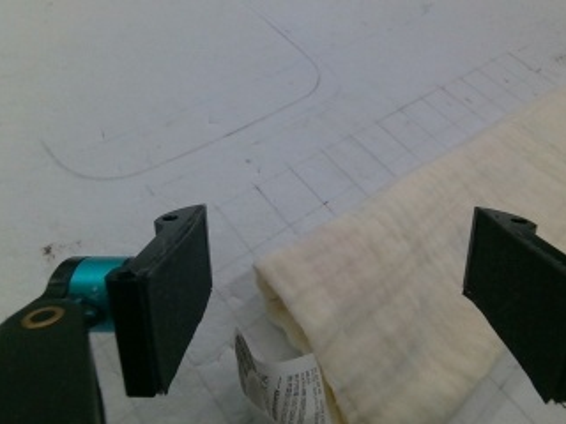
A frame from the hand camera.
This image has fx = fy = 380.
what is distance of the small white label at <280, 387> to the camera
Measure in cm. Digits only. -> 9.7
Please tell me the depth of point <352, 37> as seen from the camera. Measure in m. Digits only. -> 0.243
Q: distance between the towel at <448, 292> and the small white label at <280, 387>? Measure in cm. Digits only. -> 7.2
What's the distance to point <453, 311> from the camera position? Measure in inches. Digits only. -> 5.1
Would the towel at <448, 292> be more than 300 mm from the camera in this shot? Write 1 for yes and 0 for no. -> 0
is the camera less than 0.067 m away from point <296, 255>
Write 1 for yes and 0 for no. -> 0
